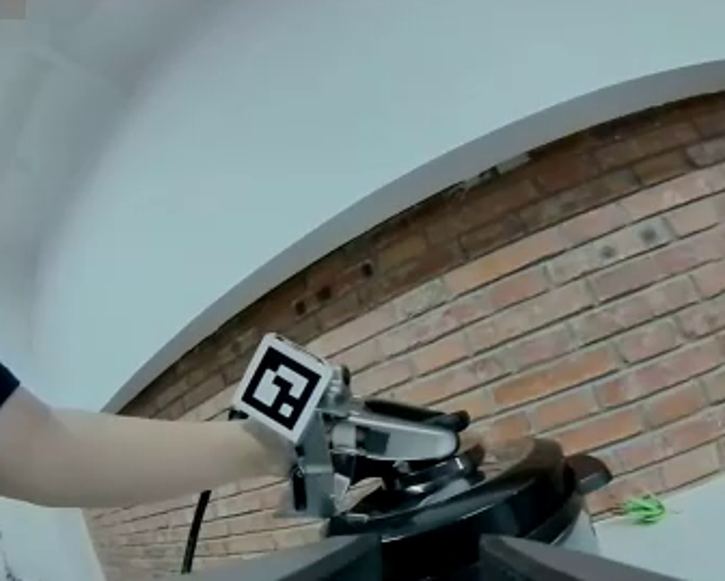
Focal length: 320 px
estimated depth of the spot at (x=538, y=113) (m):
0.474
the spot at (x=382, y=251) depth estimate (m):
0.713
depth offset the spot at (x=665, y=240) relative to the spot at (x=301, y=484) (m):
0.178
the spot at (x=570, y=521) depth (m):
0.157
